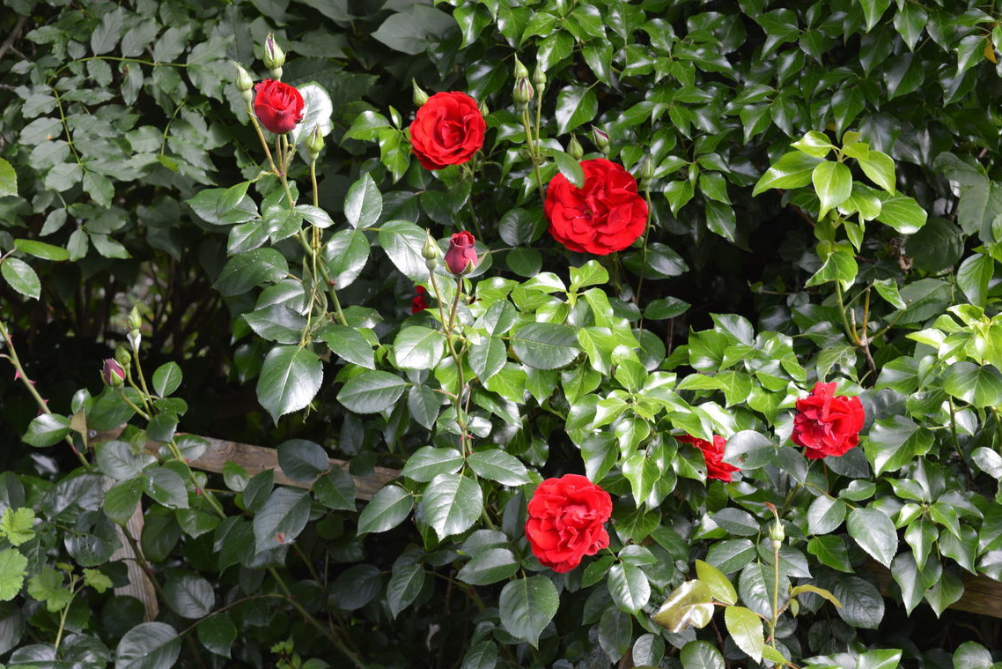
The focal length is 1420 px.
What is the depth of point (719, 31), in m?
1.28
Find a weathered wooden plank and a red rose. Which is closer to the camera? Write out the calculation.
Weathered wooden plank: at (258, 462), depth ~ 130.9 cm
Red rose: at (596, 209), depth ~ 117.0 cm
Depths: 117.0 < 130.9
Closer: red rose
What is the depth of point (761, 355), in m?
1.13
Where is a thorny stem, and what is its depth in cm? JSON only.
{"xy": [14, 355], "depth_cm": 120.8}
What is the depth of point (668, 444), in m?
1.05
